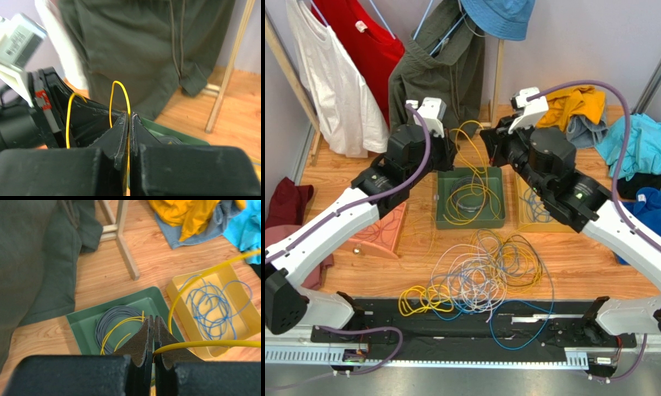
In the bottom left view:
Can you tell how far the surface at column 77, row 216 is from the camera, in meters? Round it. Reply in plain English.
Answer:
Measured from the camera, the surface at column 77, row 216 is 0.38 meters away.
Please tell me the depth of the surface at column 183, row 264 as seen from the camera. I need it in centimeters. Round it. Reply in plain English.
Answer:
The z-distance from the camera to the surface at column 183, row 264 is 53 centimeters.
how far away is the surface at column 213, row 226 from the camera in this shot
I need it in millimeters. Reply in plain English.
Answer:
The camera sees the surface at column 213, row 226 at a depth of 475 millimeters.
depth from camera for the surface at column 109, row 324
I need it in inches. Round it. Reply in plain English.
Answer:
Measured from the camera, the surface at column 109, row 324 is 17 inches away.
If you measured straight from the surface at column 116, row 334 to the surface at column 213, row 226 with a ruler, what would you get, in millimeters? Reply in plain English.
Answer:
The distance from the surface at column 116, row 334 to the surface at column 213, row 226 is 367 millimeters.
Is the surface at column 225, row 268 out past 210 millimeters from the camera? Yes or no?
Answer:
yes
